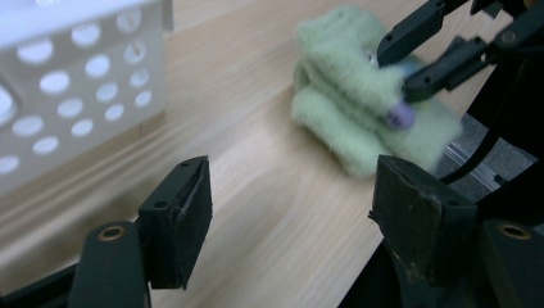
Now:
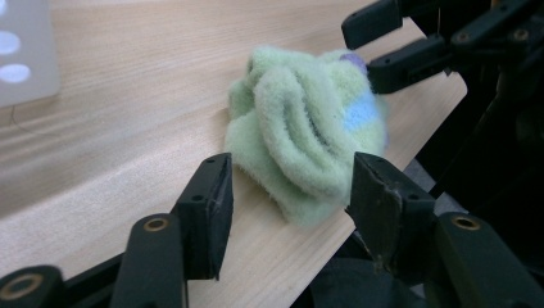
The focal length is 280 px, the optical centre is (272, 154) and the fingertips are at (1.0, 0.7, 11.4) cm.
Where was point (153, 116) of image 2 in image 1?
[233, 112]
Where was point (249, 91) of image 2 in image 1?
[305, 72]
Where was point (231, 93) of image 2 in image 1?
[295, 71]
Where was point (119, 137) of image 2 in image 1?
[214, 134]
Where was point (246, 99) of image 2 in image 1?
[305, 76]
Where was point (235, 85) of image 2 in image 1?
[296, 65]
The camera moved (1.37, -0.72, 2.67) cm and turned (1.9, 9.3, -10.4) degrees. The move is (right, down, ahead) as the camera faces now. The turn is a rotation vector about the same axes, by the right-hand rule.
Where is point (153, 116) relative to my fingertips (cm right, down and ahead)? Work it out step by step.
Match in image 1: (233, 112)
Lens distortion: small
Without the rotation = (233, 112) rotated by (-1.9, -9.3, 10.4) degrees = (194, 109)
Shift in x = 194 - 153 = 41 px
Pixels from centre = 194 - 272 = -78 px
Depth = (focal length * move right - pixels from centre * move ahead) / shift = (280 * 1.37 - (-78) * 2.67) / 41 = (383.6 - (-208.26)) / 41 = 591.86 / 41 = 14.4 cm
Right of the camera = (x - centre x) * depth / focal length = (153 - 272) * 14.4 / 280 = -6.1 cm
Down from the camera = (y - centre y) * depth / focal length = (116 - 154) * 14.4 / 280 = -2.0 cm
From the fingertips = (right, down, depth) - fingertips = (-6.1, -2.0, 14.4) - (1.0, 0.7, 11.4) = (-7.1, -2.7, 3.0) cm
Would closing now pinch that exact spot? no
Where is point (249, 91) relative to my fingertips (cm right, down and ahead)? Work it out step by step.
Match in image 1: (305, 72)
Lens distortion: small
Without the rotation = (305, 72) rotated by (-1.9, -9.3, 10.4) degrees = (273, 86)
Shift in x = 273 - 249 = 24 px
Pixels from centre = 273 - 272 = 1 px
Depth = (focal length * move right - pixels from centre * move ahead) / shift = (280 * 1.37 - 1 * 2.67) / 24 = (383.6 - 2.67) / 24 = 380.93 / 24 = 15.9 cm
Right of the camera = (x - centre x) * depth / focal length = (249 - 272) * 15.9 / 280 = -1.3 cm
Down from the camera = (y - centre y) * depth / focal length = (91 - 154) * 15.9 / 280 = -3.6 cm
From the fingertips = (right, down, depth) - fingertips = (-1.3, -3.6, 15.9) - (1.0, 0.7, 11.4) = (-2.3, -4.3, 4.5) cm
Would closing now pinch that exact spot? no
